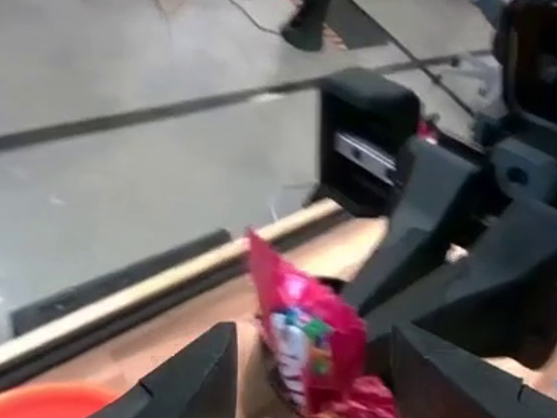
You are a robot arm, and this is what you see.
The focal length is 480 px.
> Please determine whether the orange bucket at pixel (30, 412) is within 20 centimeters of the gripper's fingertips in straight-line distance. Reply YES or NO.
NO
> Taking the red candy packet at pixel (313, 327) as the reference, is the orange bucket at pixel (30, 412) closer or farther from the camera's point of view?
farther
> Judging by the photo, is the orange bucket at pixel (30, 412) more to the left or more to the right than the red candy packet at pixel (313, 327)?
left
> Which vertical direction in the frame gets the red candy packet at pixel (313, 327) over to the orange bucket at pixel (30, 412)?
down
